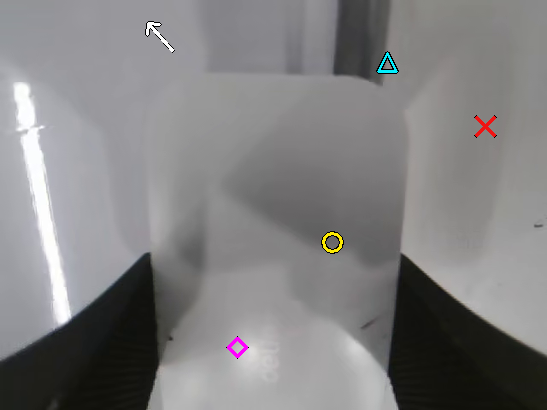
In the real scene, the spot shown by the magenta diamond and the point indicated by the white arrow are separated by 5 inches, point to point.
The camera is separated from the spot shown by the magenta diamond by 4 inches.
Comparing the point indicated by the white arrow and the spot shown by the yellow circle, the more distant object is the point indicated by the white arrow.
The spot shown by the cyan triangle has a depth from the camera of 6 inches.
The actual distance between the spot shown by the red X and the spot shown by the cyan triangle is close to 2 inches.
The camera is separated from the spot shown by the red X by 6 inches.
